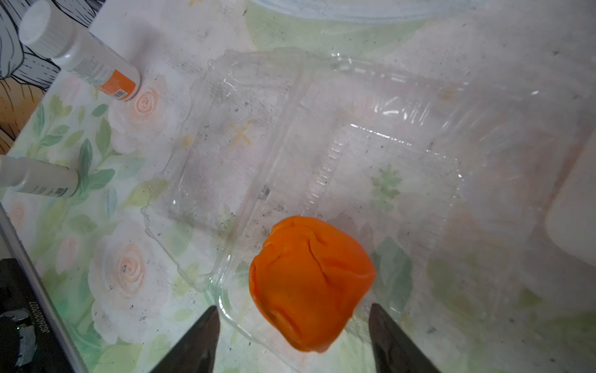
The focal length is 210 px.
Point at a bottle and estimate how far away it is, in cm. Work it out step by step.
Position in the image: (54, 36)
Endpoints: (67, 70), (93, 35)
Size in pixels = √((93 − 67)² + (70 − 35)²) = 44 px
True size ≈ 4.0 cm
Depth = focal length × true size ÷ size in pixels = 210 × 4.0 ÷ 44 = 19.1 cm
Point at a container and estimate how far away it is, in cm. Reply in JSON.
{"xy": [427, 163], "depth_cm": 15.7}
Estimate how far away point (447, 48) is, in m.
0.17
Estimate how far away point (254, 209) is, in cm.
18.7
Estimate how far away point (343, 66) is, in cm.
18.5
